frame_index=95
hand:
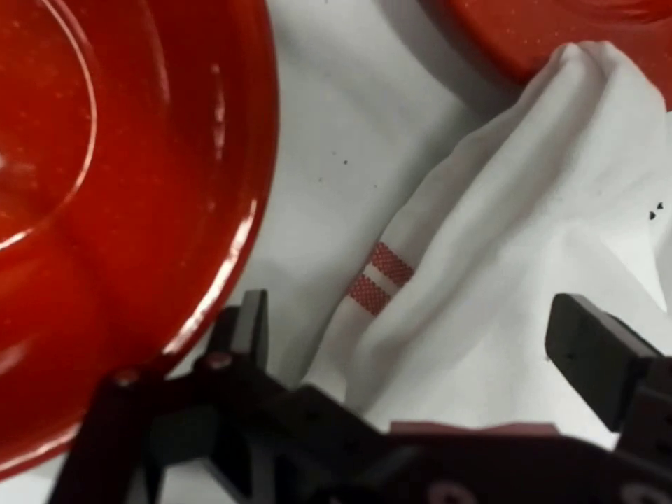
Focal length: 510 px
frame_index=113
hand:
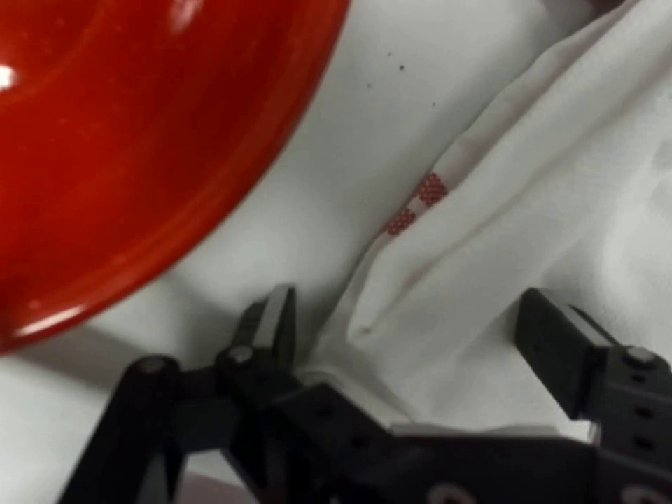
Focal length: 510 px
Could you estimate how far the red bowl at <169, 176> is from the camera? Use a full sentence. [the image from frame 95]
The distance from the camera to the red bowl at <169, 176> is 145 millimetres.
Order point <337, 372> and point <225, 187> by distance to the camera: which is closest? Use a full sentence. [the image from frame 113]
In the comparison between point <337, 372> and point <225, 187>, the closer to the camera is point <225, 187>.
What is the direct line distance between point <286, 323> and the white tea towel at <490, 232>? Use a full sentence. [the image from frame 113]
Going straight from point <286, 323> to the white tea towel at <490, 232> covers 63 millimetres.
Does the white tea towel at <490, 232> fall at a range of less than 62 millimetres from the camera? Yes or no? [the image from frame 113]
No.
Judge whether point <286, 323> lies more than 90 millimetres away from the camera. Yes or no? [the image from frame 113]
Yes.
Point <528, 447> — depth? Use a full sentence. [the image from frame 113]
Measured from the camera, point <528, 447> is 96 millimetres away.
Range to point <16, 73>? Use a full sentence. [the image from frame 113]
Point <16, 73> appears at a camera distance of 120 millimetres.
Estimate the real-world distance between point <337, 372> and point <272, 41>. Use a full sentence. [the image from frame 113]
A straight line from point <337, 372> to point <272, 41> would be 98 millimetres long.
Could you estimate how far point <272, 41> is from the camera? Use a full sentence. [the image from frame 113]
The z-distance from the camera to point <272, 41> is 95 millimetres.
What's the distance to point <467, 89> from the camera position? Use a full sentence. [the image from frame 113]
Point <467, 89> appears at a camera distance of 168 millimetres.
